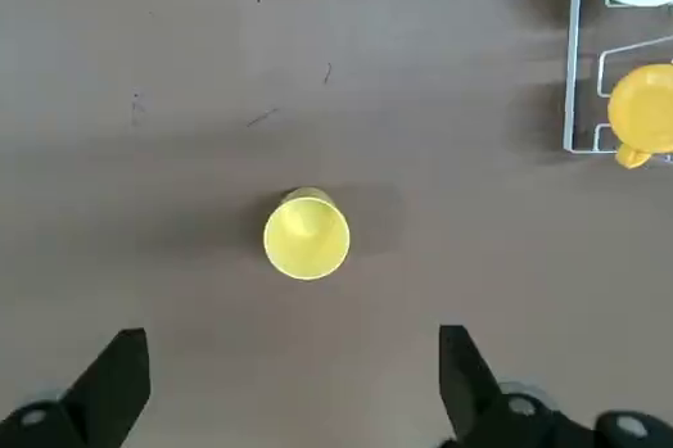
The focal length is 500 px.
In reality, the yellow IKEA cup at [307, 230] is 3.0 in wide.
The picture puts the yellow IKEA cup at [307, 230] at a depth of 18.6 in.
